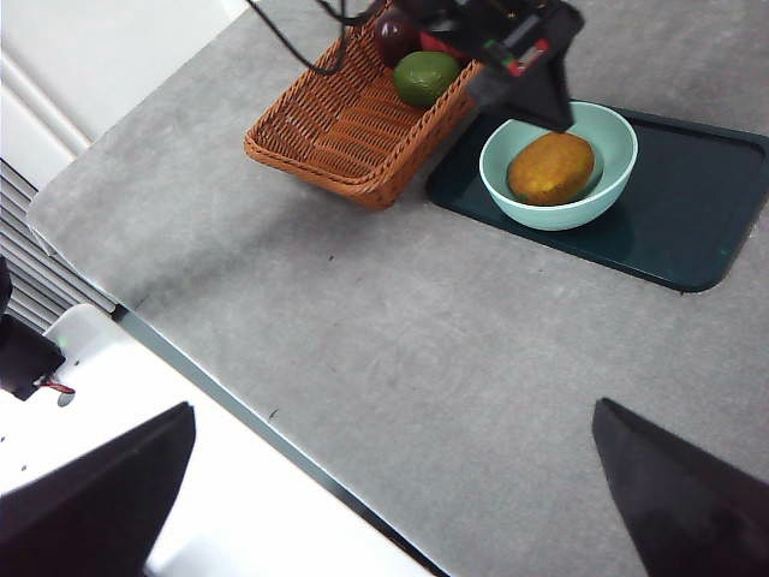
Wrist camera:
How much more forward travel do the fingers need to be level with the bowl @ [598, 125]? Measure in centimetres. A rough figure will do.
37

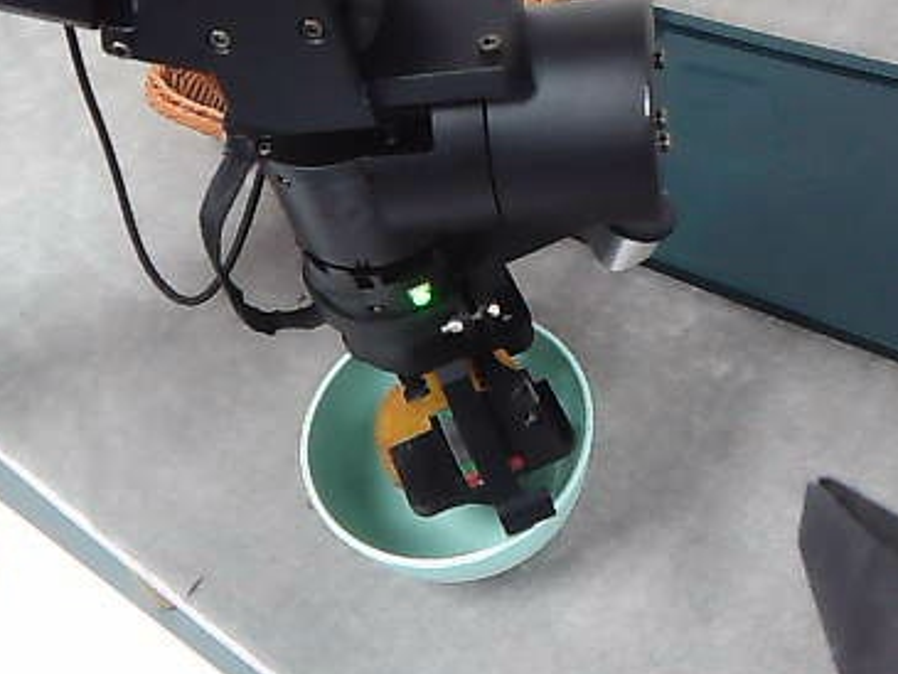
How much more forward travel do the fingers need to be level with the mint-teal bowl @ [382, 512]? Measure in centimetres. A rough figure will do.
29

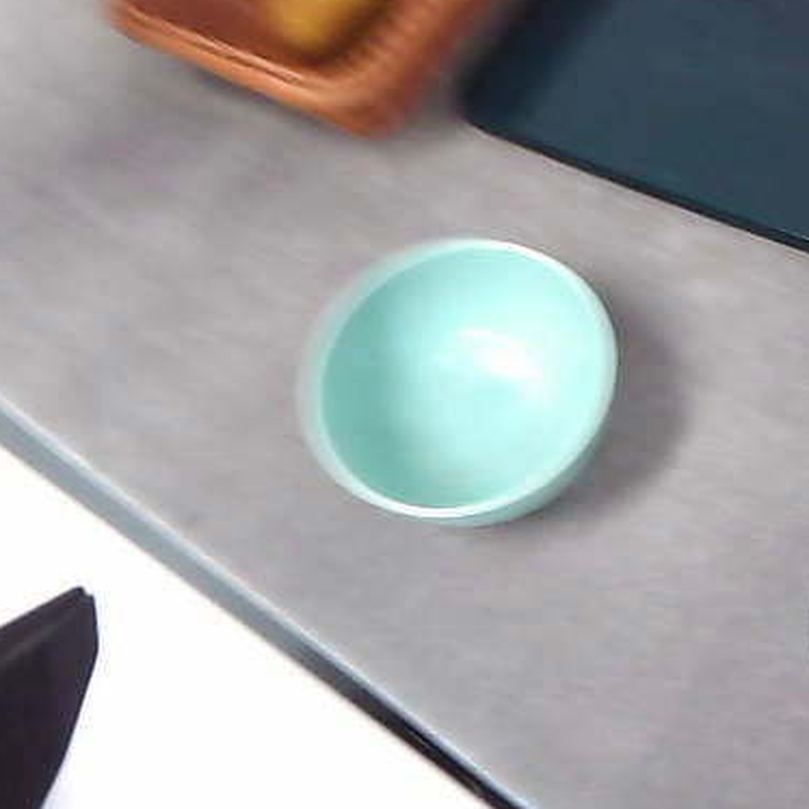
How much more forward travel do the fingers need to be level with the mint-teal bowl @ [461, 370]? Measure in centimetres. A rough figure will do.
29

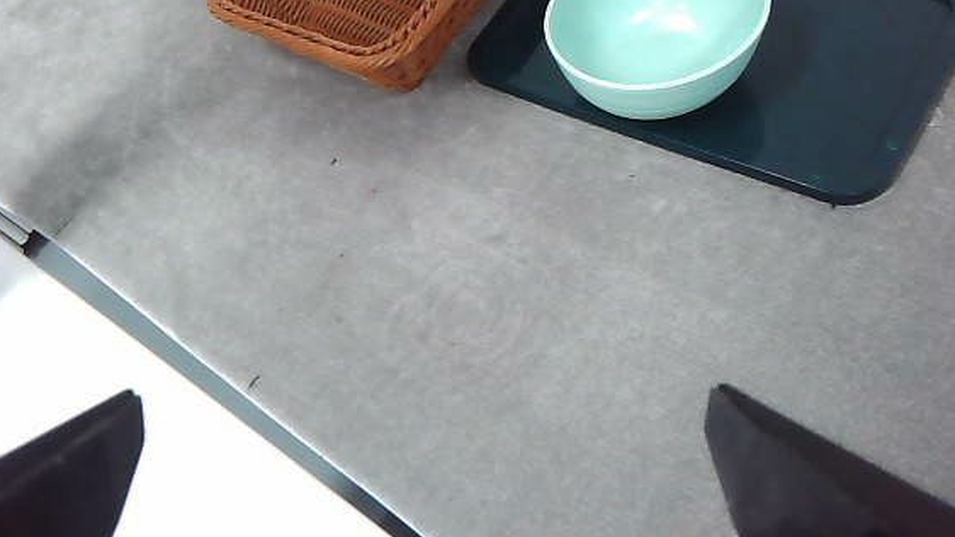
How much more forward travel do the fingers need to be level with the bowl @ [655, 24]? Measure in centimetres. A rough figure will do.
39

